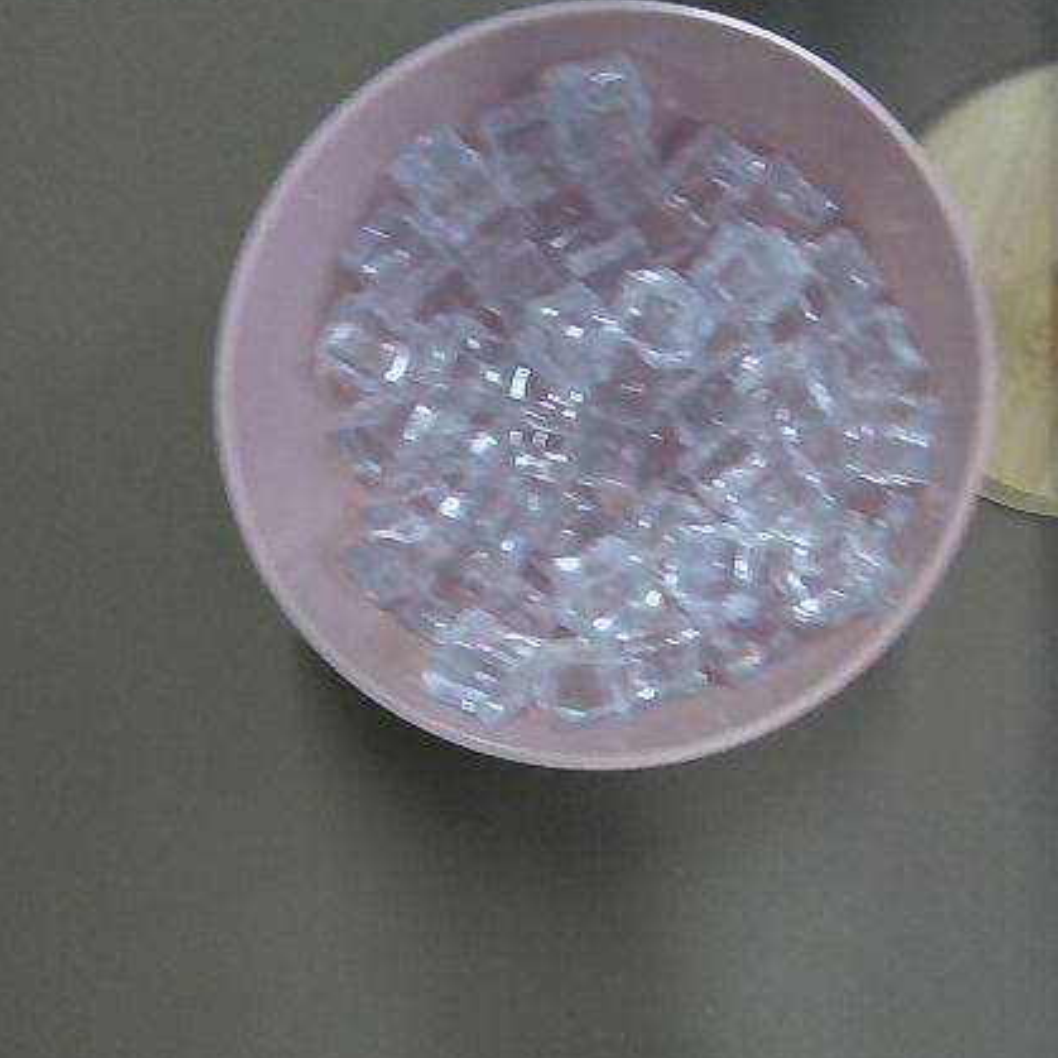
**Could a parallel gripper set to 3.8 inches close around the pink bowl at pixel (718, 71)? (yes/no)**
No.

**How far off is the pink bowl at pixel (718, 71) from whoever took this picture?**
The depth is 32.4 centimeters.

